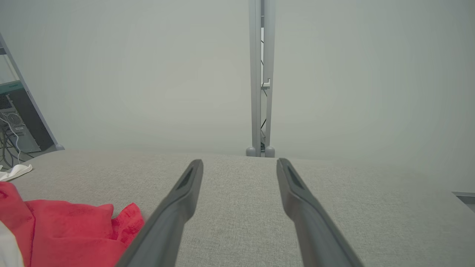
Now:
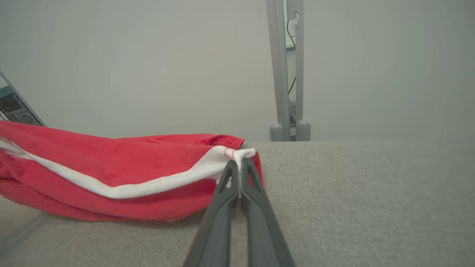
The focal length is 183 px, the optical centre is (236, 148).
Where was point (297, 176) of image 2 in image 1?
[258, 172]
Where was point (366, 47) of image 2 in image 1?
[309, 105]
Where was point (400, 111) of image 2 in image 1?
[331, 146]
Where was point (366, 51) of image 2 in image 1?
[309, 107]
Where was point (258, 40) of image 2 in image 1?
[243, 90]
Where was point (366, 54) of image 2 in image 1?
[309, 109]
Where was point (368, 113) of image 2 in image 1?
[311, 146]
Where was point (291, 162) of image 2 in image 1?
[256, 165]
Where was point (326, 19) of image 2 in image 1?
[286, 85]
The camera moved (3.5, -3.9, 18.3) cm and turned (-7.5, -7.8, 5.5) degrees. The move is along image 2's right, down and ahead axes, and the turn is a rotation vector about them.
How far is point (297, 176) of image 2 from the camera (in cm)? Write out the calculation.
Same point in image 1: (258, 172)
Lens distortion: small
With the camera's turn undone = (258, 172) rotated by (7.5, 7.8, -5.5) degrees = (285, 145)
Disparity in y = 145 - 176 = -31 px
Pixels from centre = 145 - 148 = -3 px
Depth = (focal length · move down - pixels from centre · move ahead) / disparity = (183 · (-3.9) - (-3) · 18.3) / (-31) = (-713.7 - (-54.9)) / (-31) = -658.8 / (-31) = 21.3 cm
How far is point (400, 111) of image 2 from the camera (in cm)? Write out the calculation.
Same point in image 1: (331, 146)
Lens distortion: too large to triangulate
Estimated depth ≈ 43.0 cm
